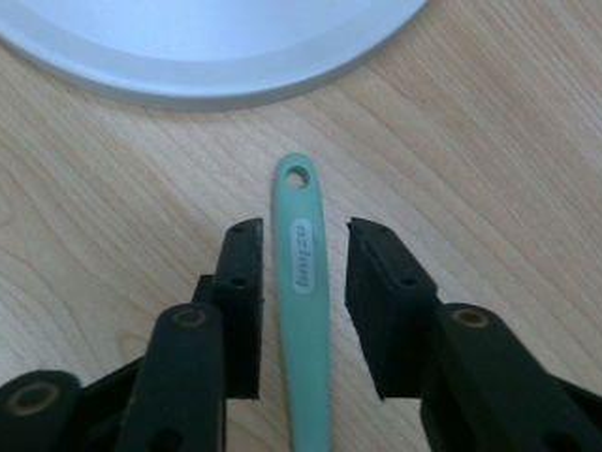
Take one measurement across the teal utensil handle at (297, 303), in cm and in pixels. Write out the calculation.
True size ≈ 1.6 cm
Edge pixels: (280, 305), (328, 301)
Apparent size = √((328 − 280)² + (305 − 301)²) = 48 px
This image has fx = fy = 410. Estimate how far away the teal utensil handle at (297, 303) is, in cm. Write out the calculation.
Depth = focal length × true size / apparent size = 410 × 1.6 / 48 = 13.7 cm
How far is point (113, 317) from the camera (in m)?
0.137
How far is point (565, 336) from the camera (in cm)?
14.8
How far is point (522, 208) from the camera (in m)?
0.150
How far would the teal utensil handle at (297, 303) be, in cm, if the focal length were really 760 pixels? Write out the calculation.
Depth = focal length × true size / apparent size = 760 × 1.6 / 48 = 25.3 cm
